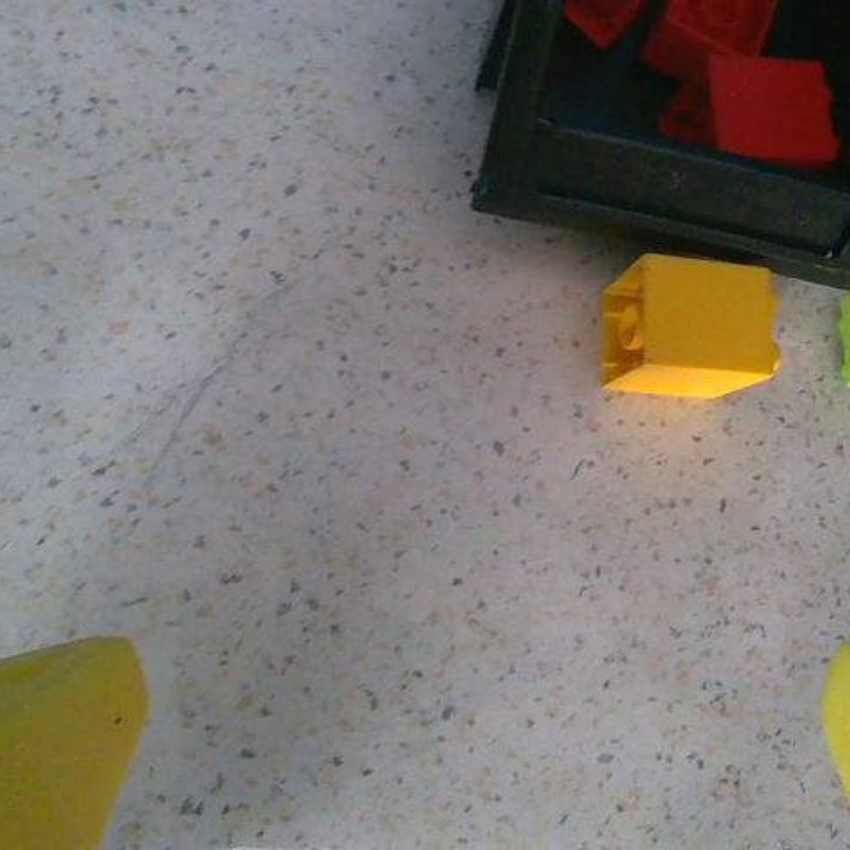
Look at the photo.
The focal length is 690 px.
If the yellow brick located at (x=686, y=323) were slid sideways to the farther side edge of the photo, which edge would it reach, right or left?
Left.
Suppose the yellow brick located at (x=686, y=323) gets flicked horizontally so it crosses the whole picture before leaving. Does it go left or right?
Left.
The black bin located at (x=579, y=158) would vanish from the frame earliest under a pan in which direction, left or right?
Left.
